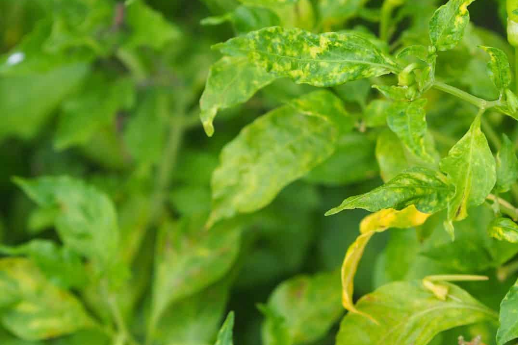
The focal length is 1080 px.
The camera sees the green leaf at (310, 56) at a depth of 320 mm.
